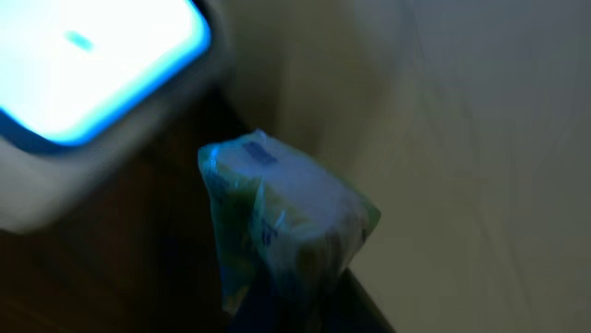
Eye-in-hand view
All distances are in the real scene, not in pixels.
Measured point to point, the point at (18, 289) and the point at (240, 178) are 5 in apart.
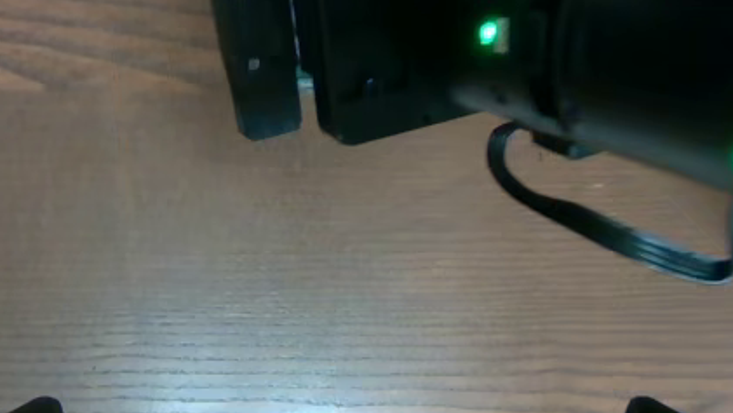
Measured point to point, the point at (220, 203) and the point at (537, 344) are 7 in apart.
